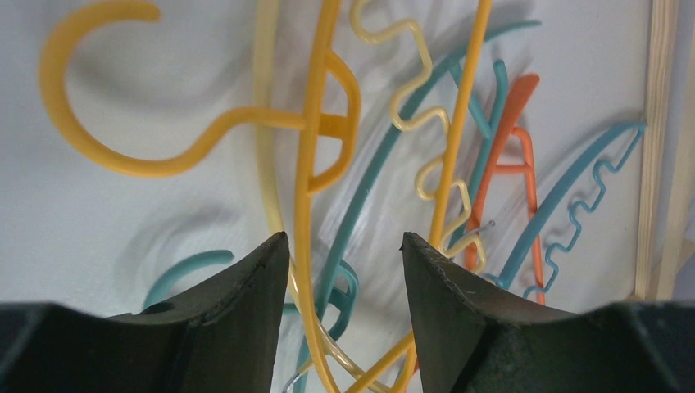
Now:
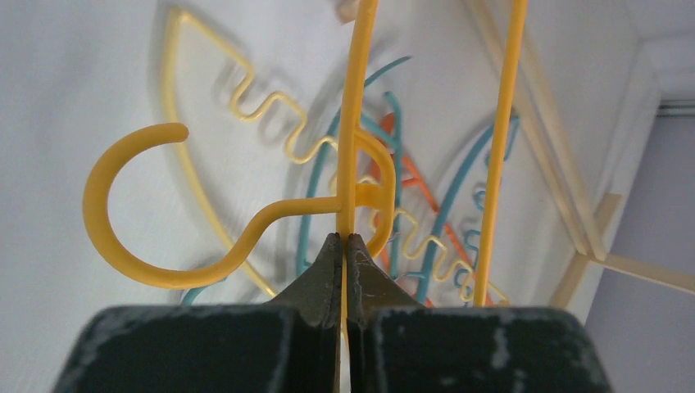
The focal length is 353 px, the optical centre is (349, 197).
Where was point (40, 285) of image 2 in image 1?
[43, 180]
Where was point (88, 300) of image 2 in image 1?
[106, 220]
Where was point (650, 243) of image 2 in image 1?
out of view
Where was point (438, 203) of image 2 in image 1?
[538, 202]
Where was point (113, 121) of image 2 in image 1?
out of view
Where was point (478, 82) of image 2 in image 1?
[622, 66]
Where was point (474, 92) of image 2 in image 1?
[615, 77]
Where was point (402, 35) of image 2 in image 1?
out of view
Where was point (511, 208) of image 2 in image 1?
[597, 229]
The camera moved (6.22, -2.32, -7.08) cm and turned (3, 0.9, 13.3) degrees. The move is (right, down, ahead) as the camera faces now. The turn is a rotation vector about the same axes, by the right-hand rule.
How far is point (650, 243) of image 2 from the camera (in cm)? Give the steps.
Same point in image 1: out of view, so can't triangulate
Depth by eye ≈ 72.5 cm
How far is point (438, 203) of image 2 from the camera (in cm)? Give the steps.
Same point in image 1: (538, 202)
Lens distortion: small
With the camera's turn undone = (538, 202) rotated by (-3, -0.9, -13.3) degrees = (529, 178)
Shift in x = 529 - 438 = 91 px
Pixels from centre = 529 - 349 = 180 px
Depth = (focal length × move right - pixels from centre × move ahead) / shift = (353 × 6.22 - 180 × (-7.08)) / 91 = (2195.66 - (-1274.4)) / 91 = 3470.06 / 91 = 38.1 cm
